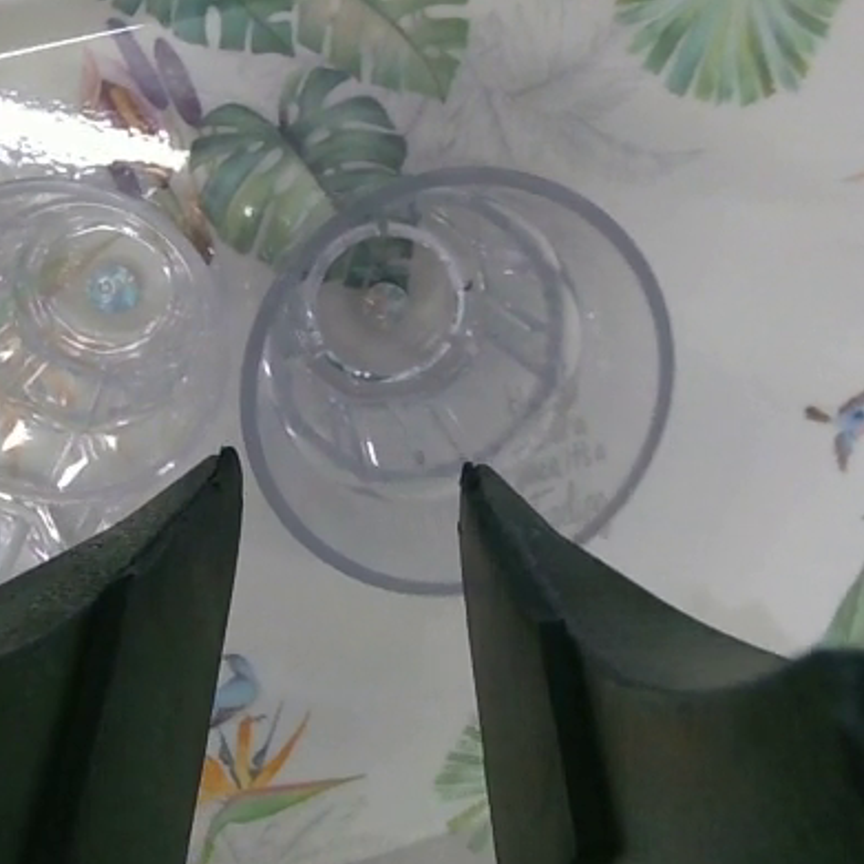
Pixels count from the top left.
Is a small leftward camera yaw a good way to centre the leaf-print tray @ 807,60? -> No
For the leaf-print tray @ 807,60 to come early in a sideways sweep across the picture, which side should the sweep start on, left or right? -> Right
